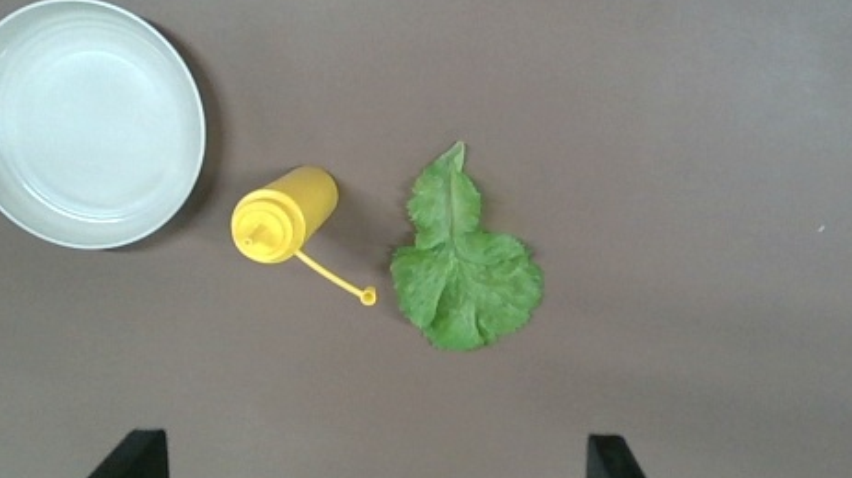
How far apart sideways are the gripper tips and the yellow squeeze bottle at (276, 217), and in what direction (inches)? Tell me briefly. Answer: It's 3 inches to the left.
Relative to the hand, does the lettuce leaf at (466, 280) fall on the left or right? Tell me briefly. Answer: Pretty sure it's right.
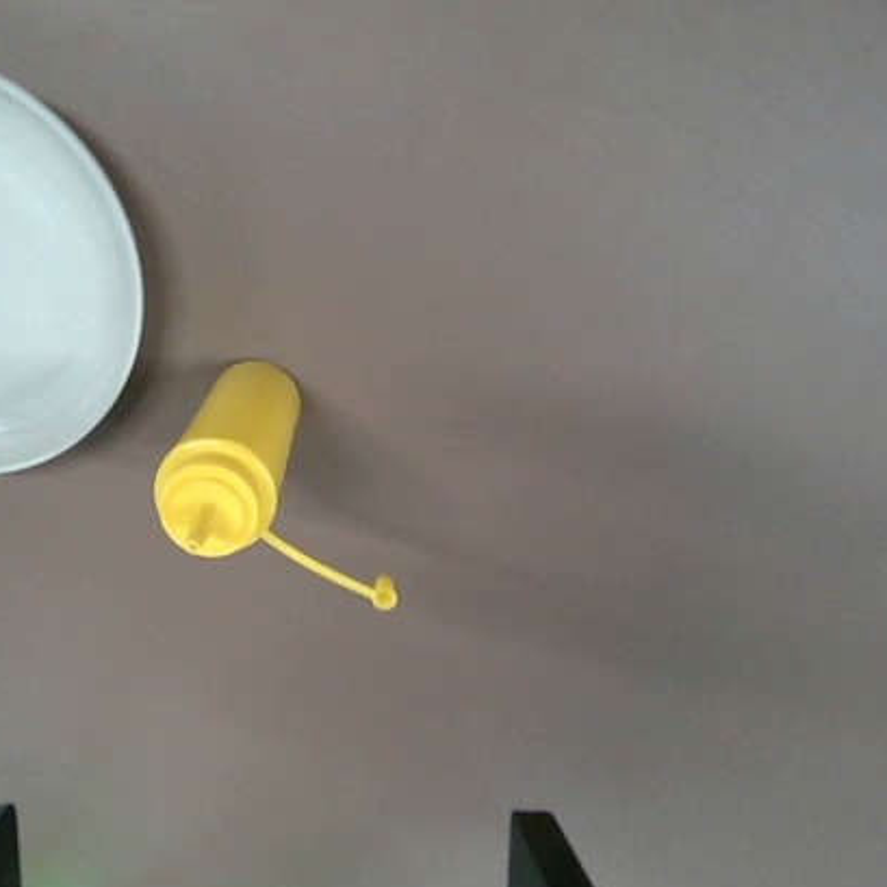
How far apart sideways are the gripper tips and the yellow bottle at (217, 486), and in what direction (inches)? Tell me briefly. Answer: It's 1 inch to the left.
